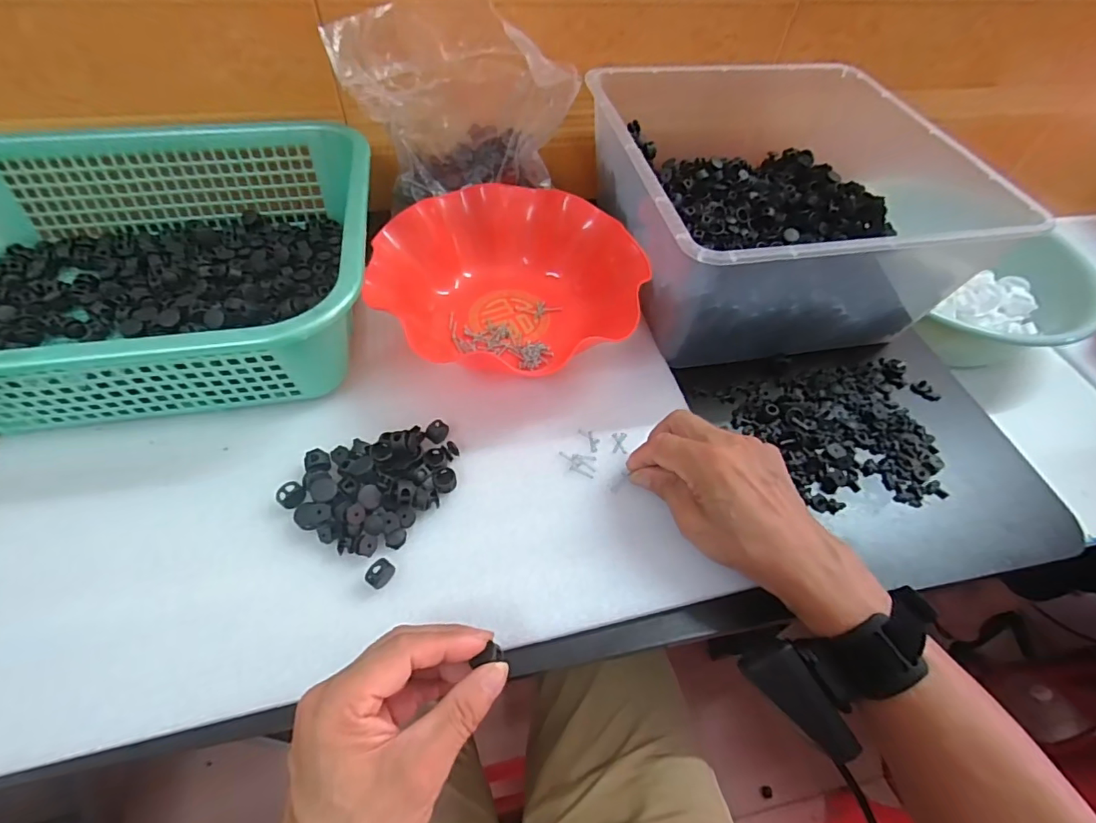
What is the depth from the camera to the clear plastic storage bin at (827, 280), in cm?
48.6
